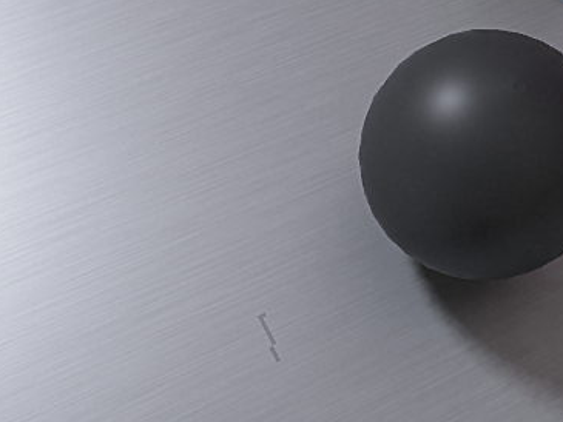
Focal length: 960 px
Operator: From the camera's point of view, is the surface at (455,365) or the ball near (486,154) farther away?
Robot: The surface at (455,365)
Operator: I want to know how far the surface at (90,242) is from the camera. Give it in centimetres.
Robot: 17.5 cm
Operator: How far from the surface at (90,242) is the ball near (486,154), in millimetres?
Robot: 74 mm
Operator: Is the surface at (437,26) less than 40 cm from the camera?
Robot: Yes
